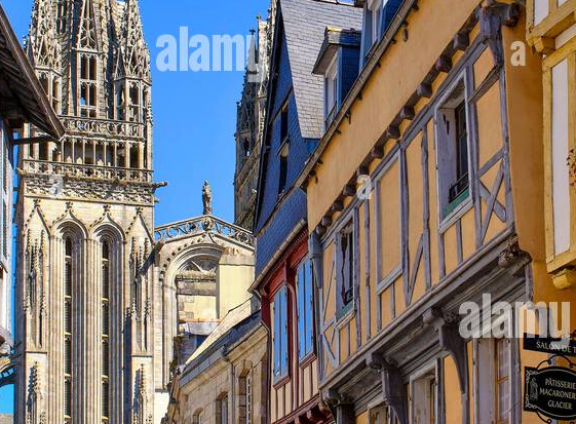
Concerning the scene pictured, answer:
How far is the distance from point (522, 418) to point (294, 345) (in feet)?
34.0

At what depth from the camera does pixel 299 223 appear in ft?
80.6

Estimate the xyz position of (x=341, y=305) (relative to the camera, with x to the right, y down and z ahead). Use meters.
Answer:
(0.67, 1.18, 21.61)

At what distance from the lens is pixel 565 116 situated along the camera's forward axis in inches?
556

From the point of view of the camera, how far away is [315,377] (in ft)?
76.4

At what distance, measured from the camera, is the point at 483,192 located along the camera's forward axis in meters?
15.6

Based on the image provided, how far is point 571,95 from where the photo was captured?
14.0m

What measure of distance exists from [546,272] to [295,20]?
45.0ft

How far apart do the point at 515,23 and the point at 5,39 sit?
7089 mm

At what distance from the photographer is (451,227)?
16.7 meters

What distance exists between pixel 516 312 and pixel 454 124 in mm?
2813

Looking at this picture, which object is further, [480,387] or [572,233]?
[480,387]

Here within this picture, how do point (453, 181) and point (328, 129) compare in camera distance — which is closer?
point (453, 181)

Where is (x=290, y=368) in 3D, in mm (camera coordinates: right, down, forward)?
(26, 2308, 25338)

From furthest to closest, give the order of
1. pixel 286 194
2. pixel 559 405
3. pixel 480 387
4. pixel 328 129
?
1. pixel 286 194
2. pixel 328 129
3. pixel 480 387
4. pixel 559 405

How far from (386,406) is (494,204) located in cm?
491

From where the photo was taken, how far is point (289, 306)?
84.3 feet

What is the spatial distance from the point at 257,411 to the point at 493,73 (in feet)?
59.3

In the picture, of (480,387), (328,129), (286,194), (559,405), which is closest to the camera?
(559,405)

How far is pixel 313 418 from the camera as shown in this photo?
2366cm

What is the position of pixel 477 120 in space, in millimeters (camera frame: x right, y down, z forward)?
(1784, -861, 15989)

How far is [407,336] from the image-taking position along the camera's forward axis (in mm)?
18198

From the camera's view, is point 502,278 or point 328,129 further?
point 328,129
